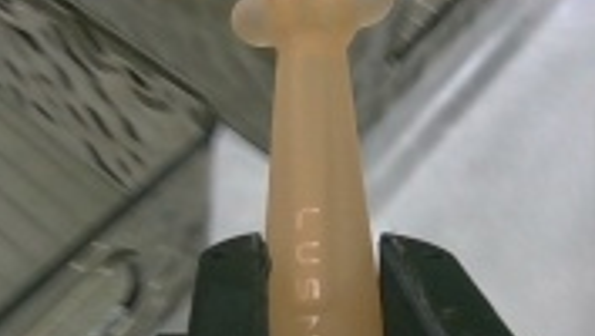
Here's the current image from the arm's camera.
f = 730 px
* **closer to camera (the small spoon near x=314, y=179 vs pixel x=142, y=105):** small spoon near x=314, y=179
* **closest to lens, pixel x=384, y=203 or pixel x=75, y=65:** pixel x=75, y=65
* **pixel x=586, y=324 depth estimate (cm):** 23.4
* **pixel x=337, y=199/pixel x=85, y=58 closer to camera:** pixel x=337, y=199
* **pixel x=163, y=324 distance from lens (cm):** 21.7
* **range the small spoon near x=314, y=179 to pixel x=384, y=203 (cm):** 16.3
